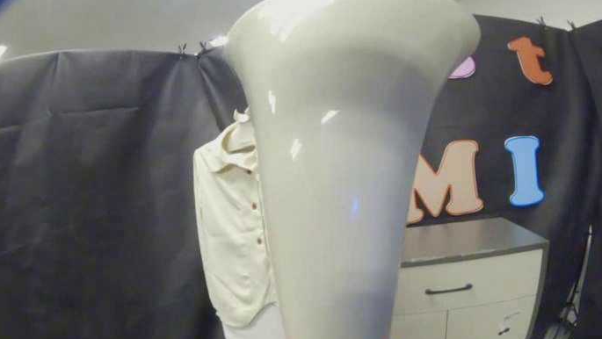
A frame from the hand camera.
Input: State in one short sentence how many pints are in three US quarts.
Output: There are six US pints in three US quarts.
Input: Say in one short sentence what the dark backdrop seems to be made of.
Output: It seems to be made of black fabric.
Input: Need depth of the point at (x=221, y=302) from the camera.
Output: Around 28.6 in
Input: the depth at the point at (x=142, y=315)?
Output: Around 28.1 in
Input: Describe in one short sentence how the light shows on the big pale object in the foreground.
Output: It has several small, bright reflections on its glossy surface.
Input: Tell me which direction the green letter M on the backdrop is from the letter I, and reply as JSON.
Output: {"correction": "The letter M is not green; it is peach or tan with an orange edge.", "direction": "left"}
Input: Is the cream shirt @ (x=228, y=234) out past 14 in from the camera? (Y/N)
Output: Y
